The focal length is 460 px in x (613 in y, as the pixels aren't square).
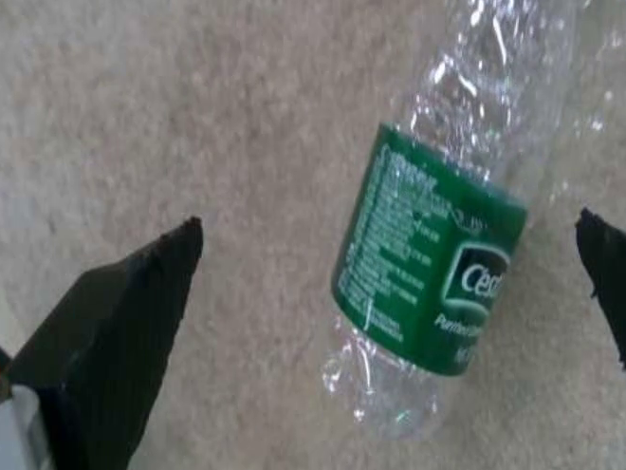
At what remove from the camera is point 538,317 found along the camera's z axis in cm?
18.6

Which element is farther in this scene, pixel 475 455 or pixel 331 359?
pixel 331 359

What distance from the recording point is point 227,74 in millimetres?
253

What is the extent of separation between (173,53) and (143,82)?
0.03 meters

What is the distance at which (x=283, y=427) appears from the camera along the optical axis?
26.2 cm

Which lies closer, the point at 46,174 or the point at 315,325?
the point at 315,325

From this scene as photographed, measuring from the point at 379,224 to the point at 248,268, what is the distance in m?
0.12

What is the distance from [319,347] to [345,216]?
0.180 feet

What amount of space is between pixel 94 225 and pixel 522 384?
27.5cm

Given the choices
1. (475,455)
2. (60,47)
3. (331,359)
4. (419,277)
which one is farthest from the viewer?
(60,47)

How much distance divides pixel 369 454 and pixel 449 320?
0.336 ft

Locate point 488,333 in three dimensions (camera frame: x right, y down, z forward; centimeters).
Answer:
(7.8, 3.3, 19.7)

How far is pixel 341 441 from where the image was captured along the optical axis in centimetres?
24.3

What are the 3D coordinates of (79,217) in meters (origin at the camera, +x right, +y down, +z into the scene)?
(-0.158, -0.009, 0.331)

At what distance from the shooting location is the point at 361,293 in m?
0.17

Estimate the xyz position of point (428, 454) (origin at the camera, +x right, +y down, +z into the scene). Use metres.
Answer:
(0.056, 0.079, 0.219)

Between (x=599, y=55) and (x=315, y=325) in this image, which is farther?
(x=315, y=325)

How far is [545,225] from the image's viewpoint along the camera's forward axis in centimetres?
18.0

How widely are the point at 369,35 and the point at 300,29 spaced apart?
3.7cm

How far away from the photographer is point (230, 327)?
272 mm

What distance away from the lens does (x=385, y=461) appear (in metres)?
0.23

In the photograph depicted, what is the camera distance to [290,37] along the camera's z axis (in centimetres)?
23.1

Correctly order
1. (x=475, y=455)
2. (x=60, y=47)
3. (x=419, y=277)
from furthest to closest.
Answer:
1. (x=60, y=47)
2. (x=475, y=455)
3. (x=419, y=277)
